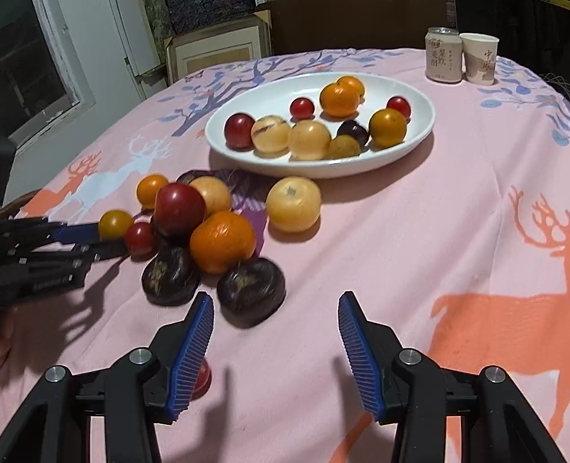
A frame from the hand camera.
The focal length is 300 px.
| distance camera to the dark fruit near (250, 291) (meters) | 0.174 |
| distance camera to the pink deer-print tablecloth near (496, 232) (meters) | 0.172 |
| distance camera to the drink can near (442, 54) (meters) | 0.373 |
| distance camera to the paper cup near (479, 58) (meters) | 0.356 |
| distance camera to the spot at pixel (370, 190) (meters) | 0.247 |
| distance camera to the spot at pixel (185, 327) (meters) | 0.093 |
| the spot at pixel (149, 367) distance from viewpoint (meters) | 0.071 |
| depth gap the spot at pixel (63, 85) vs the spot at pixel (211, 155) (meters) | 0.713 |
